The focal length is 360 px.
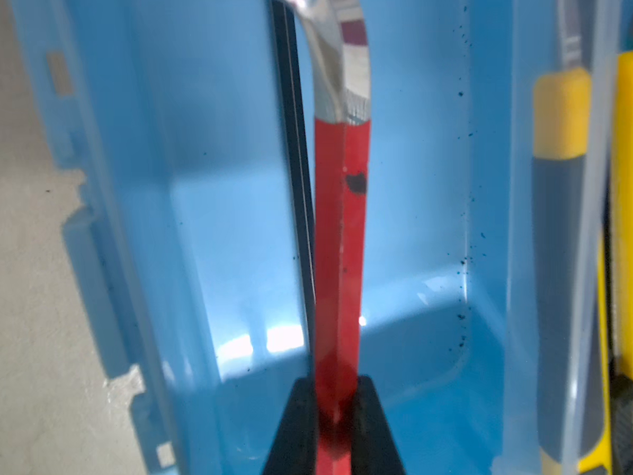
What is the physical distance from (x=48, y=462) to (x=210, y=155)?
0.136 meters

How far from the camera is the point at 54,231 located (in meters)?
0.137

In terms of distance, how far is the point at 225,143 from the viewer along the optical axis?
0.140 meters

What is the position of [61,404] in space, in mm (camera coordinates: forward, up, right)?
(156, -62, -102)

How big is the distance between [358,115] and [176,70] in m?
0.096

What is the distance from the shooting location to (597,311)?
98mm

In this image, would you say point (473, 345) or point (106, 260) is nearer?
point (106, 260)

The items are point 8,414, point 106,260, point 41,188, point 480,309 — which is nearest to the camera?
point 106,260

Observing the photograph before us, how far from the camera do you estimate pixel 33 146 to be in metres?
0.126

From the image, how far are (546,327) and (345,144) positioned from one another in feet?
0.273

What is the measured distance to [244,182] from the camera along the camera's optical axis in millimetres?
147

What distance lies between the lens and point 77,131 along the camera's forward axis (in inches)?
2.66

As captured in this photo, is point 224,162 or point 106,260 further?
point 224,162

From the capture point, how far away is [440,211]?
0.179 meters

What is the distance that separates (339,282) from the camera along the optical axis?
74 millimetres

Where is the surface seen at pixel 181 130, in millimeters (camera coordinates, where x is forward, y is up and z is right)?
(134, 38, -51)

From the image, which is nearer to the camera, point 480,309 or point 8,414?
point 8,414

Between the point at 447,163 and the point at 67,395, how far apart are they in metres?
0.190

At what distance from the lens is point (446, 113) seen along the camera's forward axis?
0.538ft

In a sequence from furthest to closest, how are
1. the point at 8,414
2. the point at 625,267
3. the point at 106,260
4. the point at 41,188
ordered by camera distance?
the point at 8,414
the point at 41,188
the point at 625,267
the point at 106,260

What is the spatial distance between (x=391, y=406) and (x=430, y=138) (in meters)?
0.134

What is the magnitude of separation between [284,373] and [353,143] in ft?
0.464

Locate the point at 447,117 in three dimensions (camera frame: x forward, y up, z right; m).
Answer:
(0.165, 0.055, 0.063)
